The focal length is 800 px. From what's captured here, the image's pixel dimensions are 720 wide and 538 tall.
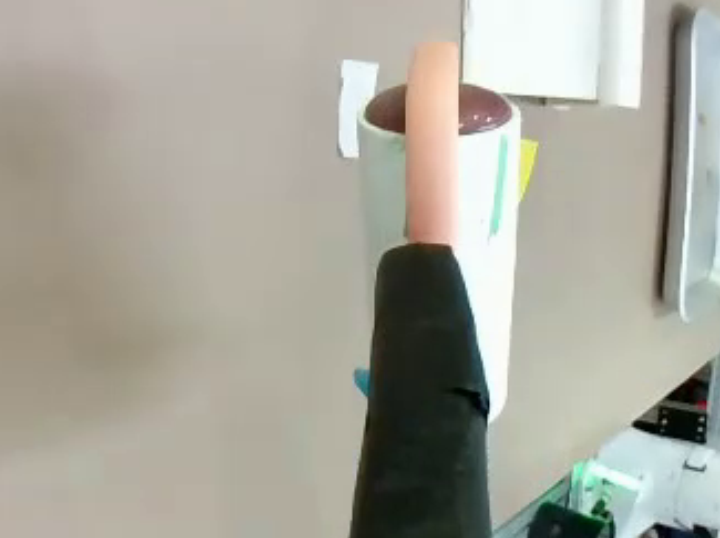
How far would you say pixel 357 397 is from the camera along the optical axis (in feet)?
1.477

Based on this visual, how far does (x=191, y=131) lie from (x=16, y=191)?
0.086 m

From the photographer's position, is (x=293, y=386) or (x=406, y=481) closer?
(x=406, y=481)

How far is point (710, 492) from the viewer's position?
1044 millimetres

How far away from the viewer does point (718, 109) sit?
1008 mm

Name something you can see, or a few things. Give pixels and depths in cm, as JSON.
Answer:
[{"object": "lint roller", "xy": [492, 255], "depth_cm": 20.5}]

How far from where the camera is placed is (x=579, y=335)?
27.53 inches

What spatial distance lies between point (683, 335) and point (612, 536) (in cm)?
30.3

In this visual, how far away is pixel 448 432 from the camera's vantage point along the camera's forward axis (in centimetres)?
12.4

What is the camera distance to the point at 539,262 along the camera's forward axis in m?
0.614

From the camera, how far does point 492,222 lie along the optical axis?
0.661 ft

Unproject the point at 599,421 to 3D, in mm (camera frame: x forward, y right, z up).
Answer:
(774, 241, -151)

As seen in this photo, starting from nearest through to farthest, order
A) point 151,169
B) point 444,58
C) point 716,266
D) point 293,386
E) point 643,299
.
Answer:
point 444,58, point 151,169, point 293,386, point 643,299, point 716,266

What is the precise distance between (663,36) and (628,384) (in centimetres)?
37.5

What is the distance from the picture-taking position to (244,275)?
0.370 m

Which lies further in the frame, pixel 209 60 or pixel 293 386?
pixel 293 386

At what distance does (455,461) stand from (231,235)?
0.256 metres

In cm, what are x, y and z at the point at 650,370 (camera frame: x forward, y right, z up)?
(88.9, 33.9, -11.4)
